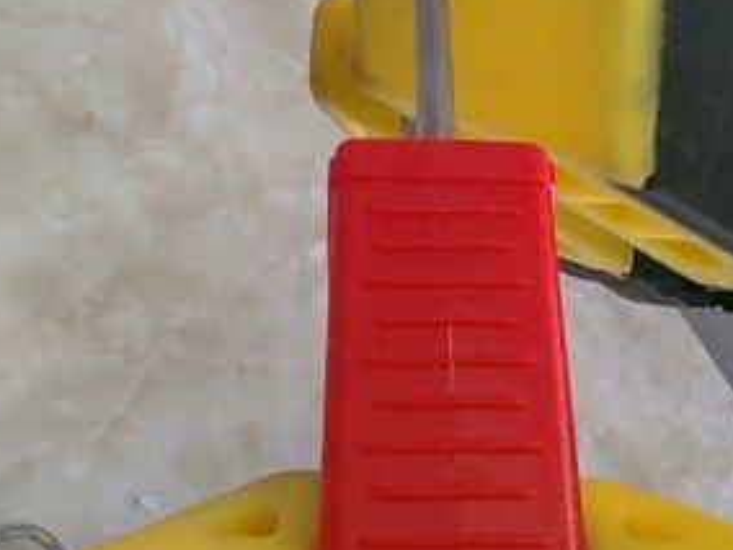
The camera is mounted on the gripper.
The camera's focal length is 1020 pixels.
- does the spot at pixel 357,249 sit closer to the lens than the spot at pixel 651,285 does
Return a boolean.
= true
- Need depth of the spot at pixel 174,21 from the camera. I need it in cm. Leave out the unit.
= 47.5
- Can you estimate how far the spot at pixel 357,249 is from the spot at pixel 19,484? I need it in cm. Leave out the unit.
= 25.8
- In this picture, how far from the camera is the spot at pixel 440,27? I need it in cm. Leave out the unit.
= 11.0
